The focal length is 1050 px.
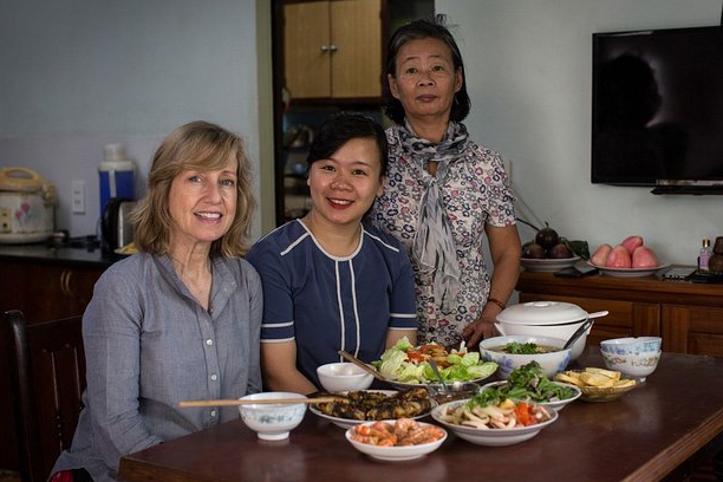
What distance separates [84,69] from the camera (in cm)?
465

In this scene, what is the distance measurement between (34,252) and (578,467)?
304 centimetres

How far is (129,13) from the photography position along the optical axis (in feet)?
14.7

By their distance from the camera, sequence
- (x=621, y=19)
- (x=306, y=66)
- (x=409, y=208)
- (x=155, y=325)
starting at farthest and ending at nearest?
(x=306, y=66) > (x=621, y=19) > (x=409, y=208) > (x=155, y=325)

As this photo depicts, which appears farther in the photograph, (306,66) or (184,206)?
(306,66)

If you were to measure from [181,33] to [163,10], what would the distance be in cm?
14

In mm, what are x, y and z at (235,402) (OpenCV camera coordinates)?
(-212, 271, 1757)

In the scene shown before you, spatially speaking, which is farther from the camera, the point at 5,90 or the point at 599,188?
the point at 5,90

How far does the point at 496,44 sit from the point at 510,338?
1943 millimetres

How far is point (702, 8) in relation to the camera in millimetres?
3593

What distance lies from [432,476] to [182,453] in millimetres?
426

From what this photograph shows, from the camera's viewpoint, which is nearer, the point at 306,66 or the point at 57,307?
the point at 57,307

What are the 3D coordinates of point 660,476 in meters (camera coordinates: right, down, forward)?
(0.49, 0.38, 1.70)

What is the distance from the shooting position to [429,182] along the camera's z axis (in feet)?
9.46

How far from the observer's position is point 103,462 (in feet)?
6.81

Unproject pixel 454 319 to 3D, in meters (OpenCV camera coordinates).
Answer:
(0.26, 0.22, 2.94)

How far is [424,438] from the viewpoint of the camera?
166 cm

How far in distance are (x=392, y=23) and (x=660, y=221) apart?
2848mm

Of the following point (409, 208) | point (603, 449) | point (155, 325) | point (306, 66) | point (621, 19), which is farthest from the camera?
point (306, 66)

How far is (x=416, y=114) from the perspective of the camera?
9.46ft

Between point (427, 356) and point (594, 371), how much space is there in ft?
1.09

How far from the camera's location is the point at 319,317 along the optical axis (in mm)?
2380

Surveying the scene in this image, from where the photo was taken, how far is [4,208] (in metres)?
4.35
